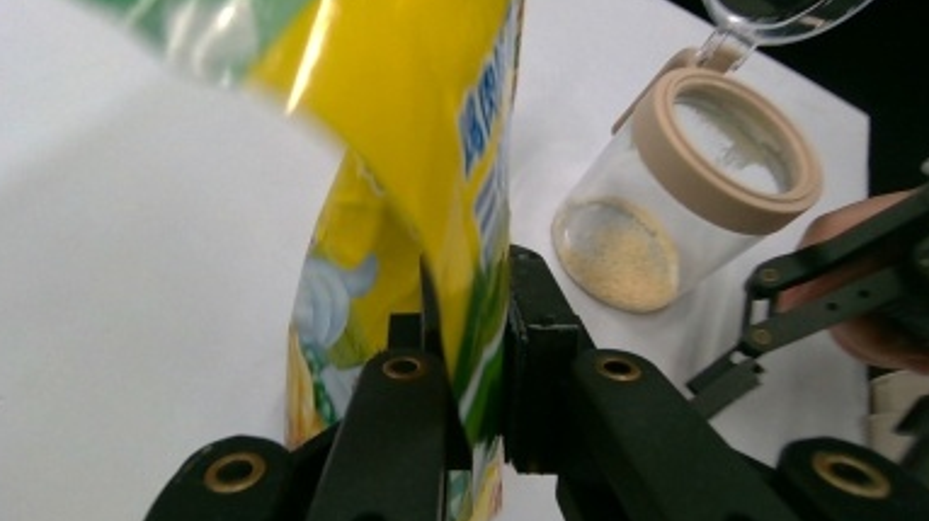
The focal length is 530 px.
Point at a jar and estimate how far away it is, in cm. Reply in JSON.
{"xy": [702, 178], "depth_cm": 19.6}
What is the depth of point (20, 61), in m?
0.248
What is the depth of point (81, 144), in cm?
23.5
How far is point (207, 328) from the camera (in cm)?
21.0
